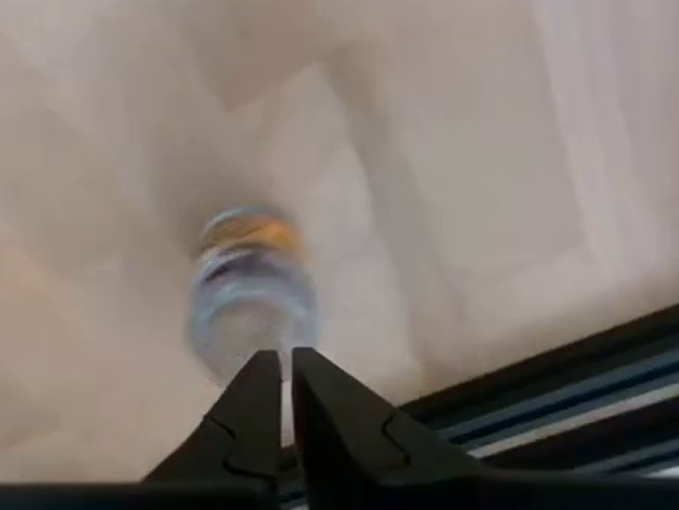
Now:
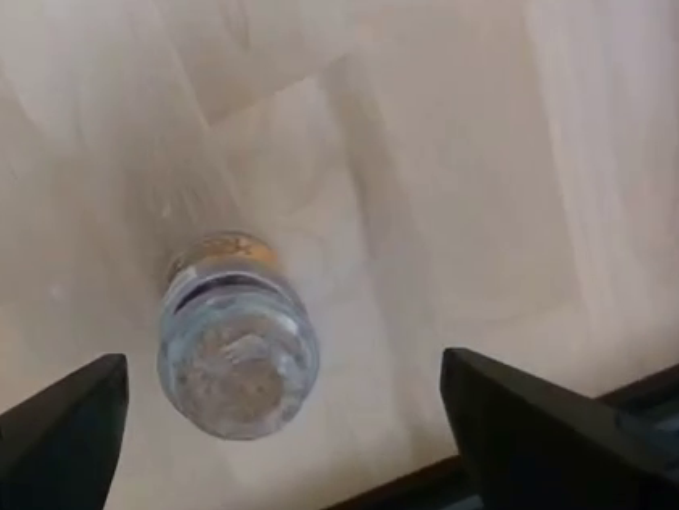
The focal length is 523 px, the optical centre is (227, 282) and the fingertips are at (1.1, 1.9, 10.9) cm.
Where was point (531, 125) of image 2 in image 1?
[534, 85]
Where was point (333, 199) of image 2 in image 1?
[340, 169]
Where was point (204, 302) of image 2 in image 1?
[221, 284]
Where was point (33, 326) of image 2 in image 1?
[95, 292]
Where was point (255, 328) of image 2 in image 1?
[260, 308]
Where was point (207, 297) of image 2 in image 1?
[223, 280]
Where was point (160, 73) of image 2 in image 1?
[175, 63]
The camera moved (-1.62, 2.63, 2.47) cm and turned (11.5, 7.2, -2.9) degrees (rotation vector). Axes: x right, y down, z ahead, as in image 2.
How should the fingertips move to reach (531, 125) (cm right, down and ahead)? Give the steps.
Match in image 1: (534, 85)
Lens distortion: small
Without the rotation = (534, 85) rotated by (-11.5, -7.2, 2.9) degrees = (445, 218)
Shift in y = 218 - 125 = 93 px
Pixels from centre = 218 - 282 = -64 px
Depth = (focal length × move down - pixels from centre × move ahead) / shift = (523 × 2.63 - (-64) × 2.47) / 93 = (1375.49 - (-158.08)) / 93 = 1533.57 / 93 = 16.5 cm
Right of the camera ≈ 9.7 cm
Down from the camera ≈ -5.1 cm
Offset = (right, down, depth) - fingertips = (9.7, -5.1, 16.5) - (1.1, 1.9, 10.9) = (8.6, -7.0, 5.6) cm
Would closing now pinch that exact spot? no
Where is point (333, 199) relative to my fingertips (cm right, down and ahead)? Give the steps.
Match in image 1: (340, 169)
Lens distortion: small
Without the rotation = (340, 169) rotated by (-11.5, -7.2, 2.9) degrees = (274, 281)
Shift in y = 281 - 199 = 82 px
Pixels from centre = 281 - 282 = -1 px
Depth = (focal length × move down - pixels from centre × move ahead) / shift = (523 × 2.63 - (-1) × 2.47) / 82 = (1375.49 - (-2.47)) / 82 = 1377.96 / 82 = 16.8 cm
Right of the camera = (x - centre x) × depth / focal length = (333 - 227) × 16.8 / 523 = 3.4 cm
Down from the camera = (y - centre y) × depth / focal length = (199 - 282) × 16.8 / 523 = -2.7 cm
Offset = (right, down, depth) - fingertips = (3.4, -2.7, 16.8) - (1.1, 1.9, 10.9) = (2.3, -4.6, 5.9) cm
Would closing now pinch that exact spot? no
